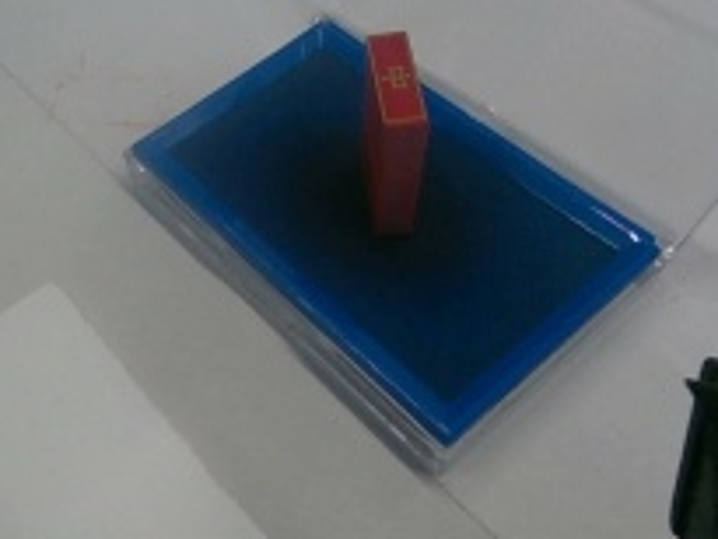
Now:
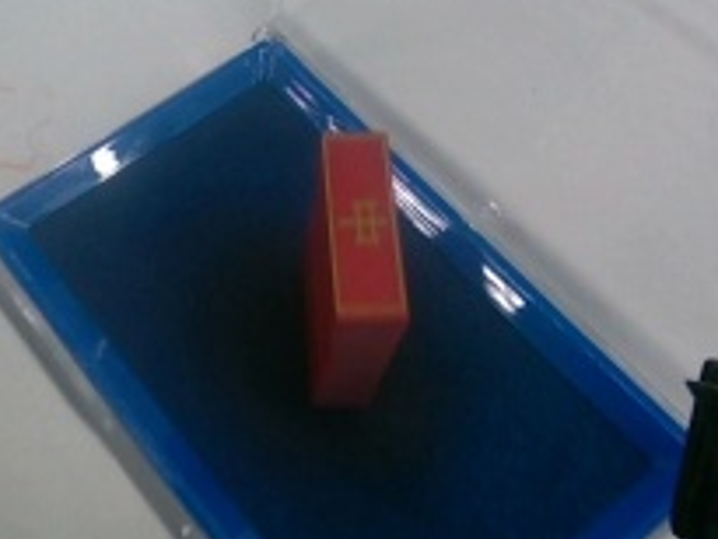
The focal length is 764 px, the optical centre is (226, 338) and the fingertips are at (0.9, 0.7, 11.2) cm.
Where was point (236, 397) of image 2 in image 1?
[321, 234]
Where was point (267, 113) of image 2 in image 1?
[326, 67]
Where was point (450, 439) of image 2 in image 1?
[472, 248]
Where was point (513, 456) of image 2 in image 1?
[518, 255]
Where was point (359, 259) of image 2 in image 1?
[395, 95]
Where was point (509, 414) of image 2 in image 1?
[513, 230]
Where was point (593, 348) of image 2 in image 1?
[567, 182]
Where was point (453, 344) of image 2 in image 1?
[470, 191]
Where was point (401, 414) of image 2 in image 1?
[437, 236]
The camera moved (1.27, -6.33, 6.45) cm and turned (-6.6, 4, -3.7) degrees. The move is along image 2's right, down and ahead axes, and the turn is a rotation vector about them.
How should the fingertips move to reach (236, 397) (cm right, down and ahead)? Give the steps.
In image 1: (321, 234)
Lens distortion: small
Without the rotation = (321, 234) rotated by (6.6, -4, 3.7) degrees = (278, 148)
Shift in y = 148 - 397 = -249 px
Pixels from centre = 148 - 338 = -190 px
Depth = (focal length · move down - pixels from centre · move ahead) / shift = (764 · (-6.33) - (-190) · 6.45) / (-249) = (-4836.12 - (-1225.5)) / (-249) = -3610.62 / (-249) = 14.5 cm
Right of the camera = (x - centre x) · depth / focal length = (236 - 226) · 14.5 / 764 = 0.2 cm
Down from the camera = (y - centre y) · depth / focal length = (397 - 338) · 14.5 / 764 = 1.1 cm
From the fingertips = (right, down, depth) - fingertips = (0.2, 1.1, 14.5) - (0.9, 0.7, 11.2) = (-0.7, 0.4, 3.3) cm
Between the fingers? no
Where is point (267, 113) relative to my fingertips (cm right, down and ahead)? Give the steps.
In image 1: (326, 67)
Lens distortion: small
Without the rotation = (326, 67) rotated by (6.6, -4, 3.7) degrees = (297, -28)
Shift in y = -28 - 113 = -141 px
Pixels from centre = -28 - 338 = -366 px
Depth = (focal length · move down - pixels from centre · move ahead) / shift = (764 · (-6.33) - (-366) · 6.45) / (-141) = (-4836.12 - (-2360.7)) / (-141) = -2475.42 / (-141) = 17.6 cm
Right of the camera = (x - centre x) · depth / focal length = (267 - 226) · 17.6 / 764 = 0.9 cm
Down from the camera = (y - centre y) · depth / focal length = (113 - 338) · 17.6 / 764 = -5.2 cm
From the fingertips = (right, down, depth) - fingertips = (0.9, -5.2, 17.6) - (0.9, 0.7, 11.2) = (0.0, -5.9, 6.4) cm
Between the fingers? no
